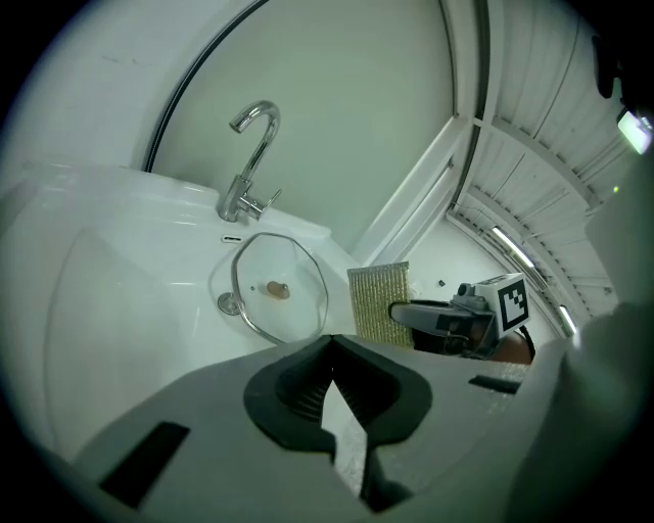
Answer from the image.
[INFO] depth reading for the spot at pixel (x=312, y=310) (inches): 19
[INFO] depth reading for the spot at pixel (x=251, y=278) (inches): 17
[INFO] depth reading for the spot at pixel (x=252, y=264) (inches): 16
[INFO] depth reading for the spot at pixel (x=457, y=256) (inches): 135
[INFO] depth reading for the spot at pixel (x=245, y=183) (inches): 12
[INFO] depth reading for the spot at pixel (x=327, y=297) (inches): 20
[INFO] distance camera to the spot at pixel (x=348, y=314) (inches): 19
